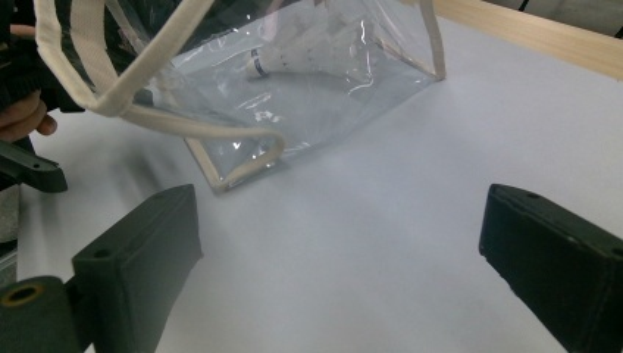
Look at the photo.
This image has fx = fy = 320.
[request] What's the distance from my viewpoint to the spot at column 88, row 78 (m)?
[reply] Approx. 0.204 meters
[request] Checking: how far is the spot at column 109, row 63 from the spot at column 102, row 211 (m)?
[reply] Approx. 0.132 meters
[request] Next, the distance between the spot at column 253, row 200 and the spot at column 495, row 191. Give it in m.
[reply] Approx. 0.196 meters
[request] Where along the depth axis is the spot at column 253, row 200, counting from the camera (m)?
[reply] Approx. 0.258 meters
